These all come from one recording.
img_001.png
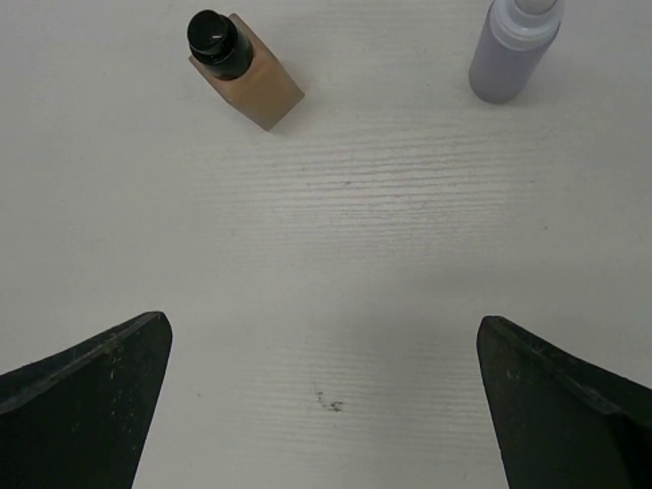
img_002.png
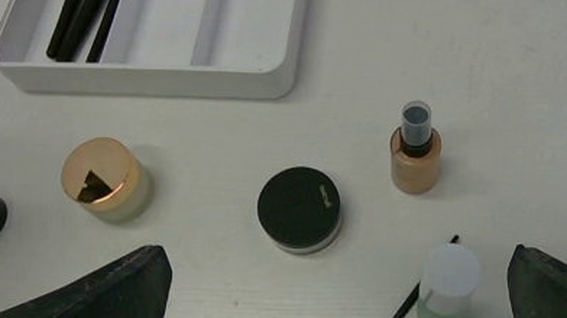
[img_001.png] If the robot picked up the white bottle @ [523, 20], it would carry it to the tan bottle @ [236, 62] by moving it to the left in the frame.
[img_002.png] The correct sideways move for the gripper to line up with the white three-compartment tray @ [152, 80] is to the left.
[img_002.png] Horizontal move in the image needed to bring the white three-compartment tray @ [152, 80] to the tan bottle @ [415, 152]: right.
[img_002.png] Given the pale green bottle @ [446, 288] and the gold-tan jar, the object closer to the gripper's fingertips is the pale green bottle.
